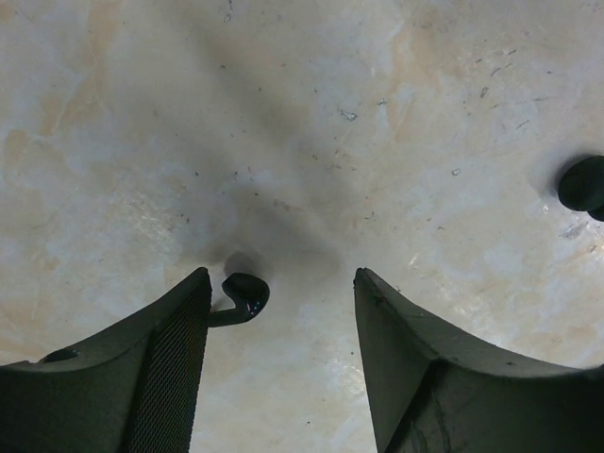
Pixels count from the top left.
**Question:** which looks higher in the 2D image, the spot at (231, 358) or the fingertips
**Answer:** The fingertips

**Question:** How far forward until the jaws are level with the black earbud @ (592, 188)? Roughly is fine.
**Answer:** About 0.02 m

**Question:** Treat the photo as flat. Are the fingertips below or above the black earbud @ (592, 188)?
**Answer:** Below

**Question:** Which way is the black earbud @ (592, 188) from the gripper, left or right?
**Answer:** Right

